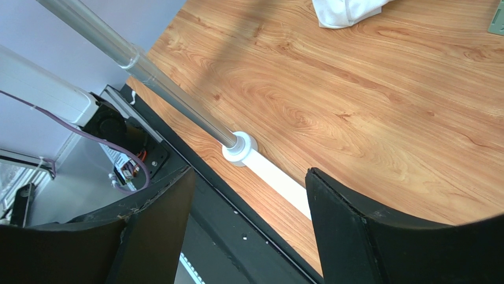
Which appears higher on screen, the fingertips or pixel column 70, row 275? the fingertips
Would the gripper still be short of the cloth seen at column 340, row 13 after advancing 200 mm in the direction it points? yes
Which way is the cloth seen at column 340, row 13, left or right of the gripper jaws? right
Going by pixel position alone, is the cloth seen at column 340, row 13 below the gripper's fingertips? no
